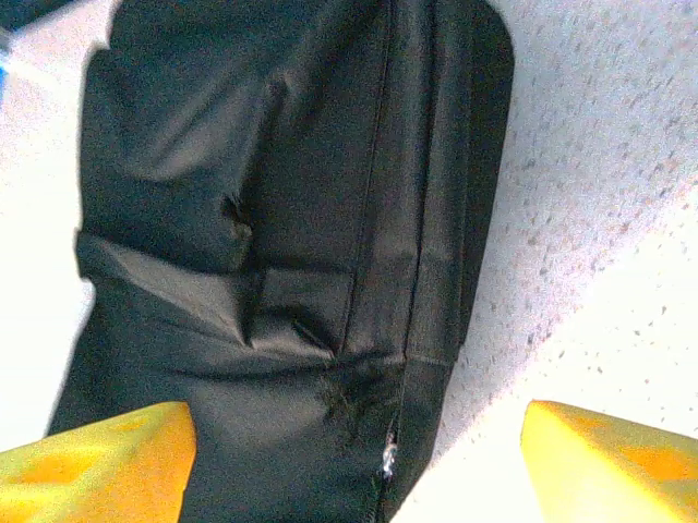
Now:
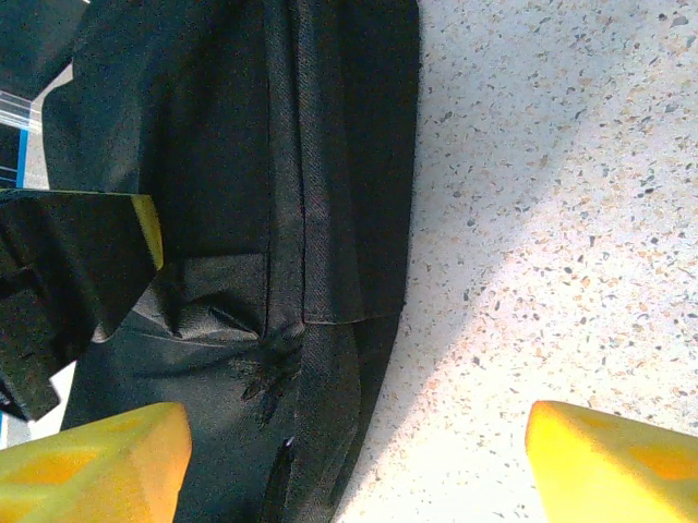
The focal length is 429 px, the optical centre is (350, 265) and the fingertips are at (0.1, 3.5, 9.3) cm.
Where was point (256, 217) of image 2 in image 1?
[348, 237]
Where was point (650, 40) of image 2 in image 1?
out of view
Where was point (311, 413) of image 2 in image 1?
[404, 445]
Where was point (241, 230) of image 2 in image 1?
[330, 247]
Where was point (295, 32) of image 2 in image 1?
[437, 65]
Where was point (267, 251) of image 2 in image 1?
[355, 272]
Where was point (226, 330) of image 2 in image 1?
[301, 346]
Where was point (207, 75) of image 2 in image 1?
[324, 86]
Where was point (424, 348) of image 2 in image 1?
[480, 382]
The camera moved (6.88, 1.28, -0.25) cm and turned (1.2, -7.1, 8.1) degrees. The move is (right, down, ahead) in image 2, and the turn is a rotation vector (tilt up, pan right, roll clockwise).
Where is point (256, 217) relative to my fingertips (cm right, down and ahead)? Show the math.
Match in image 1: (348, 237)
Lens distortion: small
Corrected for the turn = (348, 237) rotated by (-1.2, 7.1, -8.1) degrees = (398, 243)
Shift in x = 398 - 256 = 142 px
Pixels from centre = 398 - 350 = 48 px
Depth = (focal length * move right - pixels from centre * move ahead) / shift = (429 * 6.88 - 48 * (-0.25)) / 142 = (2951.52 - (-12)) / 142 = 2963.52 / 142 = 20.9 cm
Right of the camera = (x - centre x) * depth / focal length = (256 - 350) * 20.9 / 429 = -4.6 cm
Down from the camera = (y - centre y) * depth / focal length = (217 - 265) * 20.9 / 429 = -2.3 cm
Offset = (right, down, depth) - fingertips = (-4.6, -2.3, 20.9) - (0.1, 3.5, 9.3) = (-4.7, -5.8, 11.6) cm
Between the fingers? no
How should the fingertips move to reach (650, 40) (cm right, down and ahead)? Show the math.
Match in image 1: out of view, so can't triangulate
Depth ≈ 17.5 cm
Right of the camera ≈ 12.4 cm
Down from the camera ≈ -9.3 cm
Offset = (right, down, depth) - fingertips = (12.4, -9.3, 17.5) - (0.1, 3.5, 9.3) = (12.3, -12.8, 8.2) cm
Between the fingers? no
